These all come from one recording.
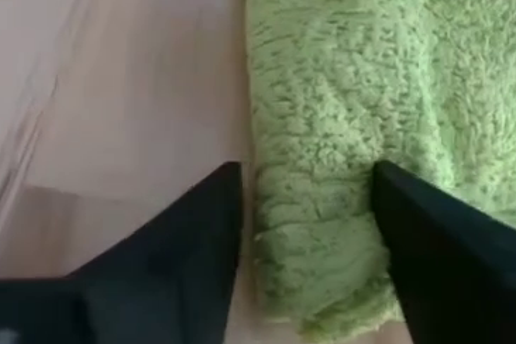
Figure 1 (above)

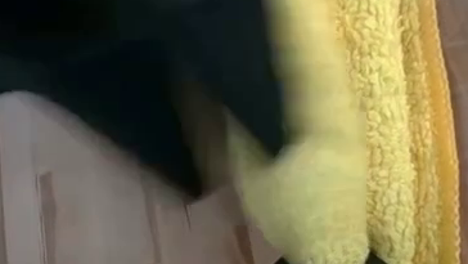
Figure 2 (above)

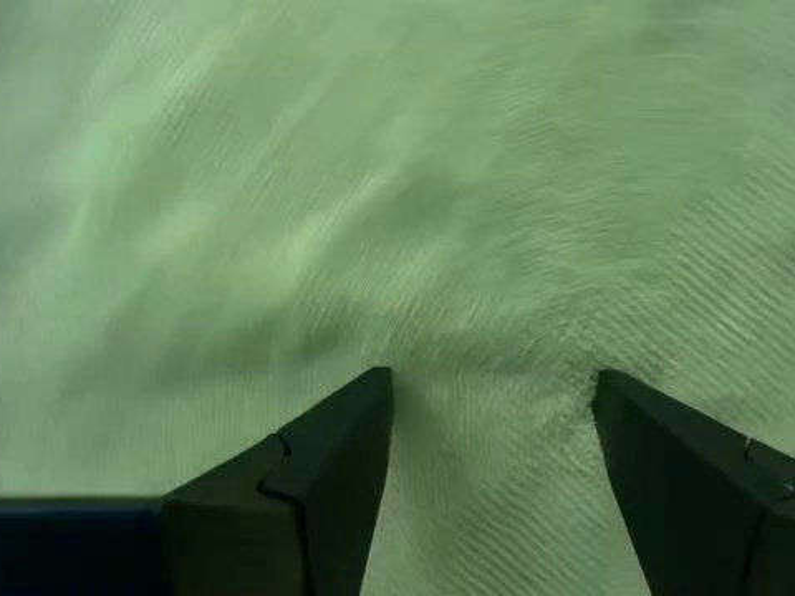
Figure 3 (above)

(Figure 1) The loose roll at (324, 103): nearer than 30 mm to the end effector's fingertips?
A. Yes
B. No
A
